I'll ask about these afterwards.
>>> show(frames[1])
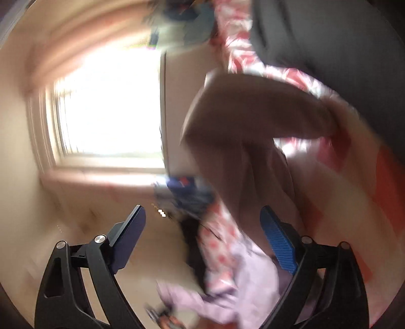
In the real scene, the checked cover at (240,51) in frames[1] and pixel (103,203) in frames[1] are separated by 169.9 cm, point to point.
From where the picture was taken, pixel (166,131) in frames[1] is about 104.6 cm away.
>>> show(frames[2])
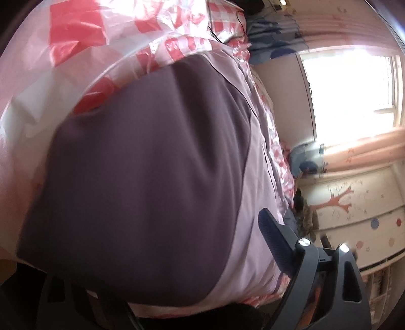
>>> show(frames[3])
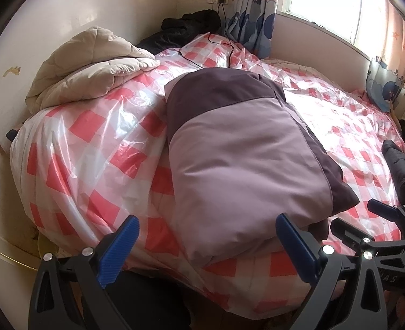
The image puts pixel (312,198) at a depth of 15.0 cm.
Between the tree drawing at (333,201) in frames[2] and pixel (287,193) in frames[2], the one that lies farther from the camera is the tree drawing at (333,201) in frames[2].
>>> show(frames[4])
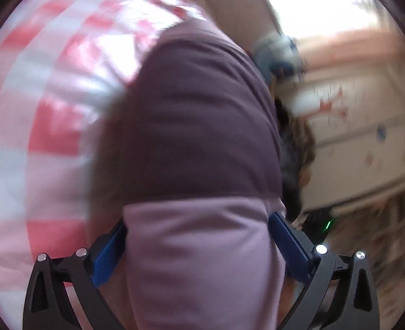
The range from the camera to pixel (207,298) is 6.0 cm.
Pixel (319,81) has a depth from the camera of 124.6 cm.
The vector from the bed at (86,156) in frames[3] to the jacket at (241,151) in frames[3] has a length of 24.2 cm.
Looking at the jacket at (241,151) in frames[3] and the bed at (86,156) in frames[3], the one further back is the bed.
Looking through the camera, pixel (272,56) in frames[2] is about 73.9 cm away.
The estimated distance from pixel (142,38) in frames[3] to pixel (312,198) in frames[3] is 97.8 cm.
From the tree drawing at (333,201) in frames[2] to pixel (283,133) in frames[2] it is 111.2 cm.
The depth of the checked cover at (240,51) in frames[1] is 43.4 cm.
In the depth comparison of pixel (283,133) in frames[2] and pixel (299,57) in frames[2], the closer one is pixel (299,57) in frames[2].
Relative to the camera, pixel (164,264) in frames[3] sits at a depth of 22.1 cm.
